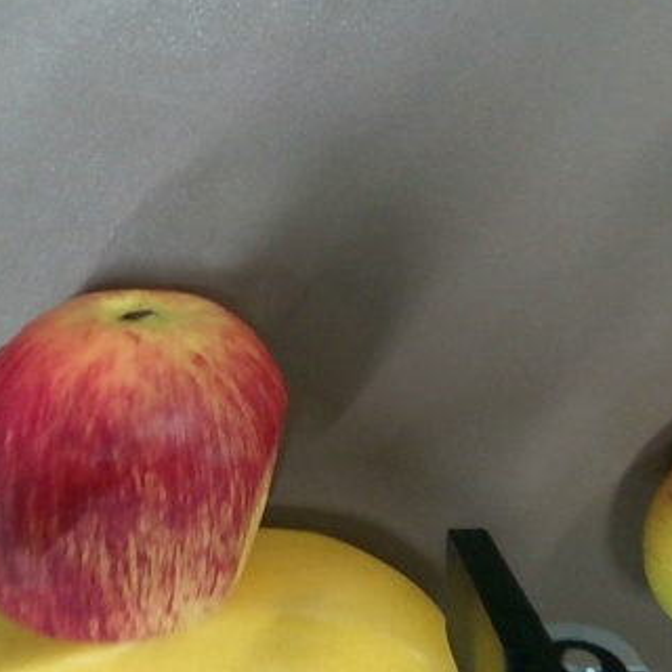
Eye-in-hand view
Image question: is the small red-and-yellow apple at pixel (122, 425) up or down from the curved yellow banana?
up
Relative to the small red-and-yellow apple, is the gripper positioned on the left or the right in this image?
right
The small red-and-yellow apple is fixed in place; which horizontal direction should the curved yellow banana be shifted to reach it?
left
